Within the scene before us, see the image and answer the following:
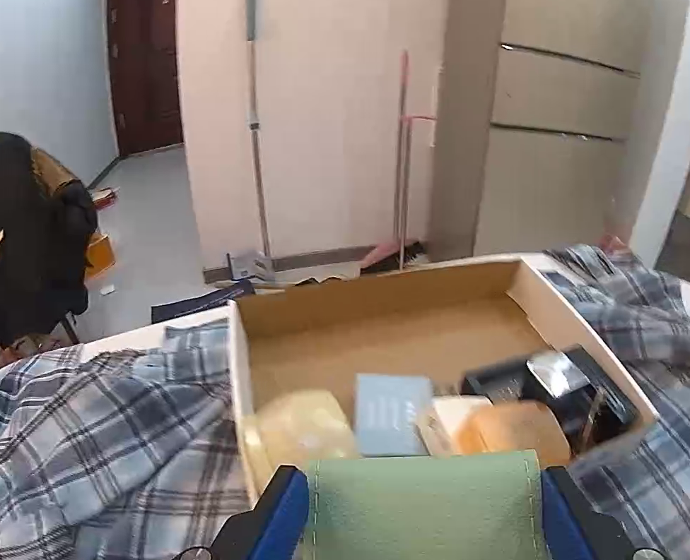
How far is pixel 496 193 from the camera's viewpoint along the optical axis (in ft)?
4.173

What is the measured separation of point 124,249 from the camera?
2.127 m

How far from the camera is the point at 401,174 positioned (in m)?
1.447

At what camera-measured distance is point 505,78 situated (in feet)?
3.514

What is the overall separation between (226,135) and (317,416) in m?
1.498

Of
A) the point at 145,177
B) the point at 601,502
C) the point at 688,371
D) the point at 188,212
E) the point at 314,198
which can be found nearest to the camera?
the point at 601,502

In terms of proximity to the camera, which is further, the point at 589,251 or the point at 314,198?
the point at 314,198

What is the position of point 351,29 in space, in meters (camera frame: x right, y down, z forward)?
(-0.018, -0.893, 1.357)

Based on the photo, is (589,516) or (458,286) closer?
(589,516)

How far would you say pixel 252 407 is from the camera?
10.24 inches

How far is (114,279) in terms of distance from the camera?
188.0cm

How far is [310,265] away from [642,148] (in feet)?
4.700

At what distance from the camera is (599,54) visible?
1.023 metres

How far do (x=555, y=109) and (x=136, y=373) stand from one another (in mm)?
1276

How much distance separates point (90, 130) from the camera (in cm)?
310.7

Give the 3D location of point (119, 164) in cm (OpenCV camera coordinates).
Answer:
(-215.2, -115.7, 362.7)

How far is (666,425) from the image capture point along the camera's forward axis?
24.1 centimetres

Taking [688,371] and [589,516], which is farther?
[688,371]

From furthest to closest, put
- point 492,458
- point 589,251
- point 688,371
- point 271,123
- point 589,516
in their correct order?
point 271,123 → point 589,251 → point 688,371 → point 492,458 → point 589,516

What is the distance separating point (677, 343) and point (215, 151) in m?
1.542

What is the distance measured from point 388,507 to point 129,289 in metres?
1.963

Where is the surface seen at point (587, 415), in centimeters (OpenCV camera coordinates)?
(14.7, 8.0, 22.6)

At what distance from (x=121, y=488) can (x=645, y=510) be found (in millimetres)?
322
